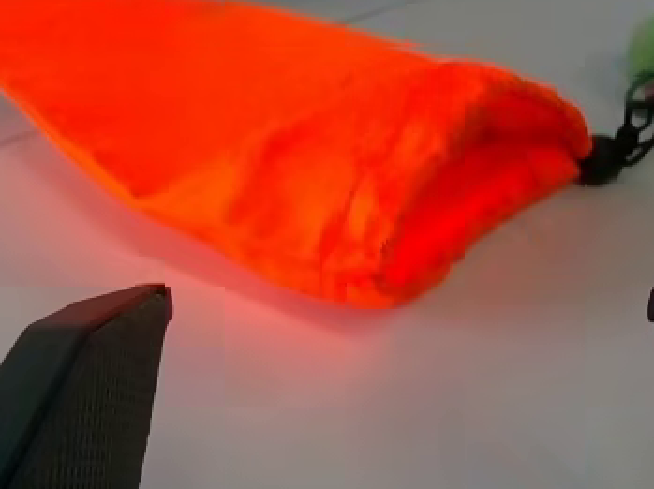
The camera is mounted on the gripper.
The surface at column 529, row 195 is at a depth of 229 millimetres.
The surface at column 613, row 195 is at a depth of 241 millimetres.
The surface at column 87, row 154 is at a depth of 212 millimetres.
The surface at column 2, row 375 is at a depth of 70 millimetres.
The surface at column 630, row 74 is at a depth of 315 millimetres.
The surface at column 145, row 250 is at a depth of 226 millimetres.
